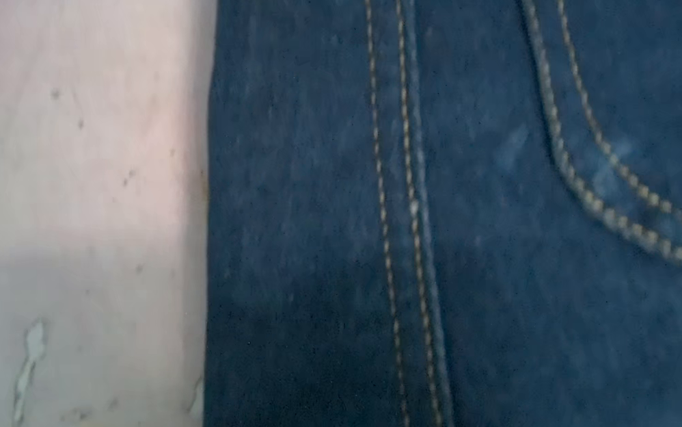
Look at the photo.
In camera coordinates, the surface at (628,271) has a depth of 9.8 centimetres.
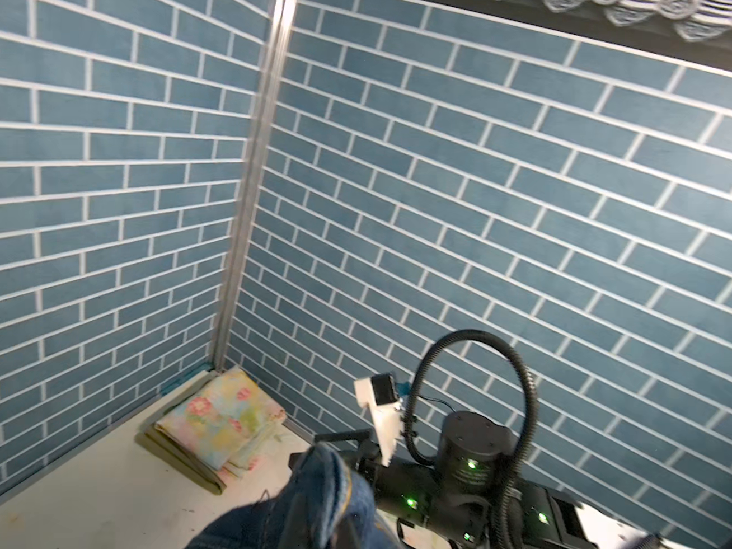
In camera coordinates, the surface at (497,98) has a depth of 62.5 centimetres.
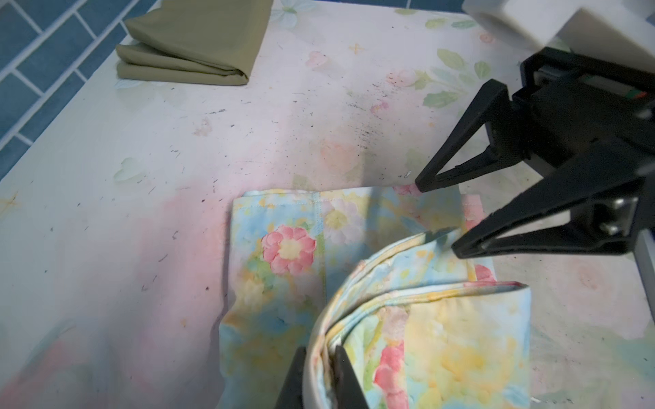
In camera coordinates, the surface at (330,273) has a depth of 21.8 centimetres.
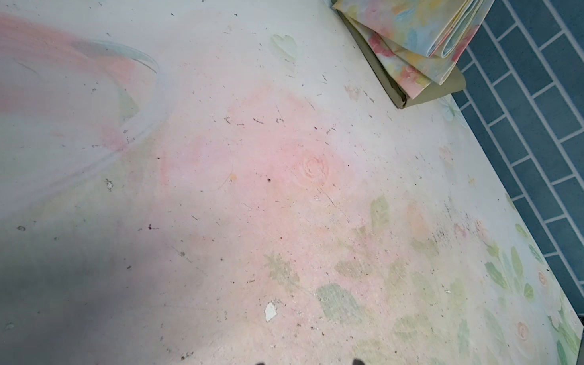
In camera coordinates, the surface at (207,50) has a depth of 27.8 centimetres.
